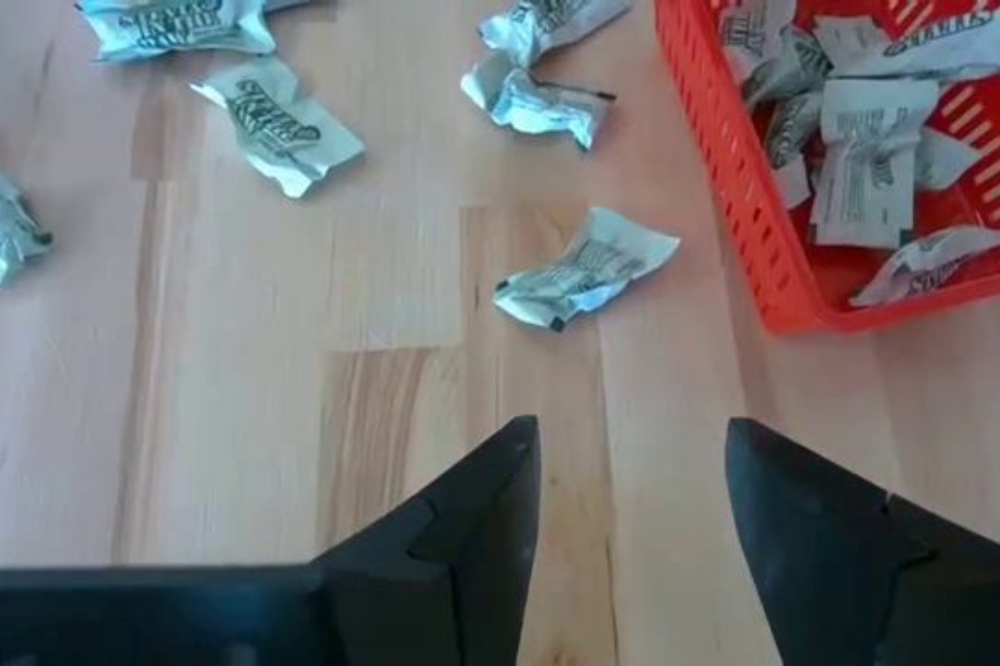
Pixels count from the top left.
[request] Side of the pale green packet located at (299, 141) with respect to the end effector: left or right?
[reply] left
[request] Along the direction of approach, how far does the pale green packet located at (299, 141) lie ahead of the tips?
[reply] 115 mm
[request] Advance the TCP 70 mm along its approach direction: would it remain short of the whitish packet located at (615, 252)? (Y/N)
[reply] Y
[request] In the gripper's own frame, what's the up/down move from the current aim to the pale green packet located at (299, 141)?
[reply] 49 mm up
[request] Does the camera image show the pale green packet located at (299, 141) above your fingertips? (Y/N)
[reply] Y
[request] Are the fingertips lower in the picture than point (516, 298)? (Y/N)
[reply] Y
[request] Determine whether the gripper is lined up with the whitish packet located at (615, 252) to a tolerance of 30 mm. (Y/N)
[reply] Y
